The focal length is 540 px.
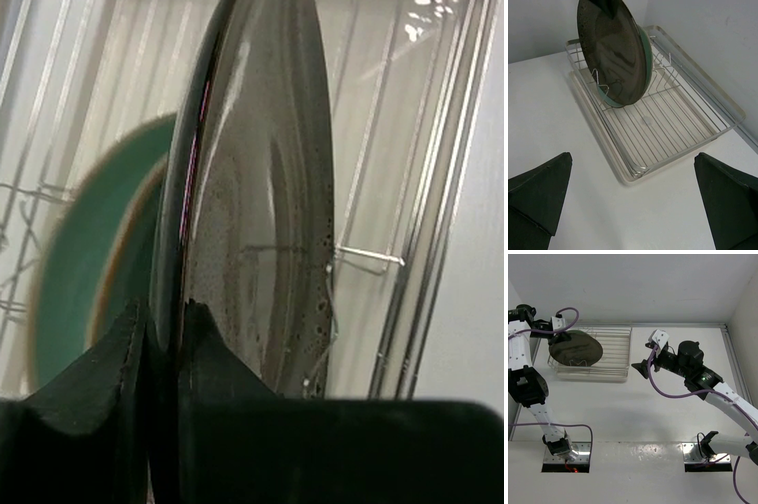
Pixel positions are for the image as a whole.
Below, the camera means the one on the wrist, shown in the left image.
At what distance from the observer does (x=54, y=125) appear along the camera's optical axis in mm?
455

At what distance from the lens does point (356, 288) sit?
0.381 metres

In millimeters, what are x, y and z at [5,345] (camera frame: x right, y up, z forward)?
(-200, -76, 414)

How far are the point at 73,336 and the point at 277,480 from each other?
0.195 metres

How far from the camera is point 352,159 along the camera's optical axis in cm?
39.6

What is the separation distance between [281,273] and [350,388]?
174mm

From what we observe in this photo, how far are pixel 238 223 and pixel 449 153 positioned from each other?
25.3 cm

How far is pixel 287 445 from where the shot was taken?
0.033m

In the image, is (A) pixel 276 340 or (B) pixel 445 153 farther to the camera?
(B) pixel 445 153

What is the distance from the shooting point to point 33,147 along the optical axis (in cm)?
46.2

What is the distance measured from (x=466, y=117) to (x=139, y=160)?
10.56 inches

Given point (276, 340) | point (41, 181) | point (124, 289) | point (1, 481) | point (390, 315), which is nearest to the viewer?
point (1, 481)

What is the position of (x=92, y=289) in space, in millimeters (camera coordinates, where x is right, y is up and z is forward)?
(-65, -15, 212)

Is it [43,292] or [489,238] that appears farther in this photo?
[489,238]

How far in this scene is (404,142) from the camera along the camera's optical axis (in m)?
0.388

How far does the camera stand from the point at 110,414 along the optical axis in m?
0.071

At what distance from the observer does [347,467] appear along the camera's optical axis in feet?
0.107

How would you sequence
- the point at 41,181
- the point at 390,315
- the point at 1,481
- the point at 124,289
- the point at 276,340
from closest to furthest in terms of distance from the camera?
the point at 1,481 → the point at 124,289 → the point at 276,340 → the point at 390,315 → the point at 41,181

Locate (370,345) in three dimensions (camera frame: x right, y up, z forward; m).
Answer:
(0.079, -0.063, 0.371)

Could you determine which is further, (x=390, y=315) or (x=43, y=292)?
(x=390, y=315)

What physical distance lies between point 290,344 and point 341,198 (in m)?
0.175

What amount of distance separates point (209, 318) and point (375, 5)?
1.170 feet

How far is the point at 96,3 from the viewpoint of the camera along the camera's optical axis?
0.463 metres
